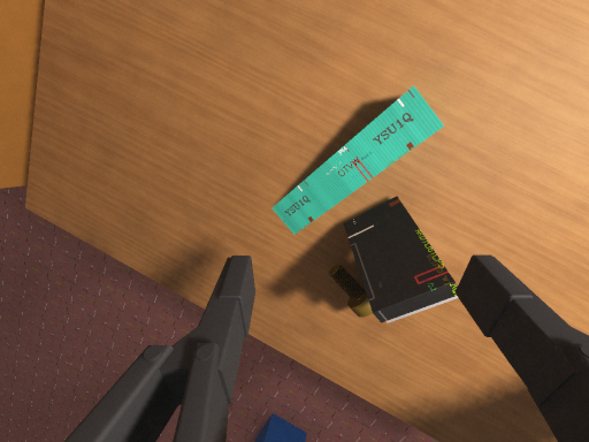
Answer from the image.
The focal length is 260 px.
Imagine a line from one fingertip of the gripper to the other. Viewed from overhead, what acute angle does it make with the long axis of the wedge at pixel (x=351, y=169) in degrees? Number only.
41
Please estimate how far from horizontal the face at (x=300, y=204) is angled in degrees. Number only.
12
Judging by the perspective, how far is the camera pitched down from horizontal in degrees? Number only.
71
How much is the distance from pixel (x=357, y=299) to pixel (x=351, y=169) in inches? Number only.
6
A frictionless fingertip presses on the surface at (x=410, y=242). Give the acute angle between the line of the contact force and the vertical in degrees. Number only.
63
